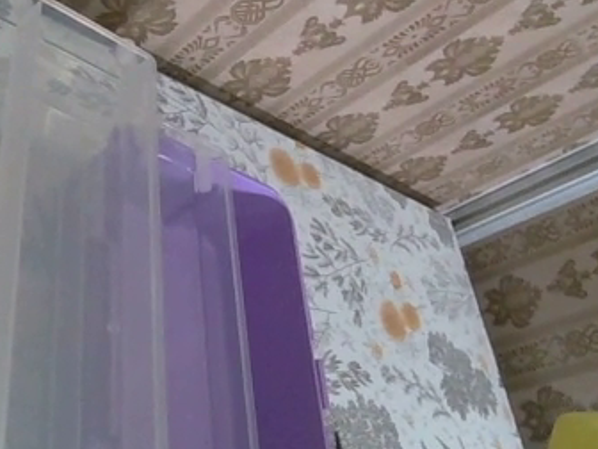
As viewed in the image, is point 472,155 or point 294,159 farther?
point 472,155

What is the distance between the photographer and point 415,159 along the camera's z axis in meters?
0.816

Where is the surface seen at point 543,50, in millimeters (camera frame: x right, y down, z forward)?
(227, -163, 680)

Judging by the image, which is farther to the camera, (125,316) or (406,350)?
(406,350)

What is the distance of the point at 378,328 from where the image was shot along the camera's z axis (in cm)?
65.8

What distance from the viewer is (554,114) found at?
787mm

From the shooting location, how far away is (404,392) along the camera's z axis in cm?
64.7

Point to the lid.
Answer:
(16,307)

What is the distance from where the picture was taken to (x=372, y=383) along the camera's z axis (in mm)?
612

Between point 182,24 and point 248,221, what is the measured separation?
0.183 m

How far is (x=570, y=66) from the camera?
713mm

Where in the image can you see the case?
(239, 360)

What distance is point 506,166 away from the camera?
2.862ft

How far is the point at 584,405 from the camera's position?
824mm

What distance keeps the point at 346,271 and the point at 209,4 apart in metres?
0.272

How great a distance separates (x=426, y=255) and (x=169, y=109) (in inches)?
15.16

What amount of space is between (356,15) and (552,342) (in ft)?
1.596

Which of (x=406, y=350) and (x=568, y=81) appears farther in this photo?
(x=568, y=81)

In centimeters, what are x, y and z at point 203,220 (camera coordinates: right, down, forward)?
(-5.3, -0.3, 38.3)
